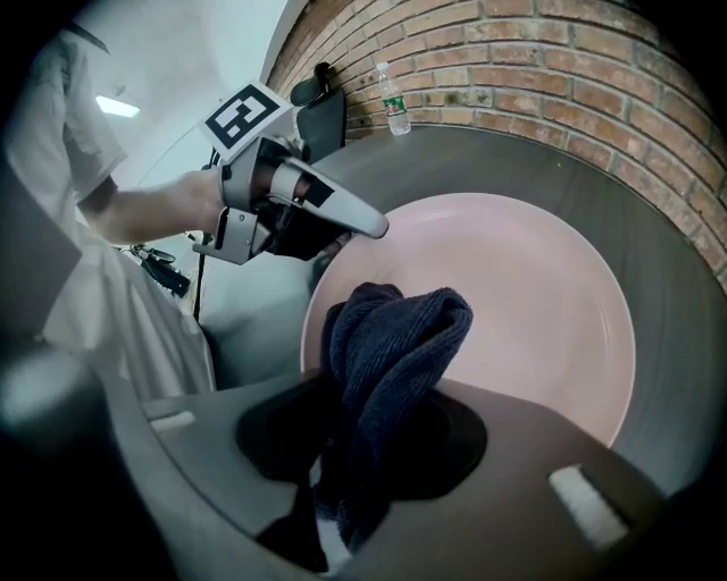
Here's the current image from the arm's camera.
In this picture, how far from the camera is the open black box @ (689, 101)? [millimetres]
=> I can't answer that: there isn't an open black box in the photo.
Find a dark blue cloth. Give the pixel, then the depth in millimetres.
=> (391, 335), 69 millimeters
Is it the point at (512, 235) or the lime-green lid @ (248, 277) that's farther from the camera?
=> I can't find the lime-green lid in this picture.
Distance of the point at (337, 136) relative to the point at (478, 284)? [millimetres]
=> About 838 millimeters.
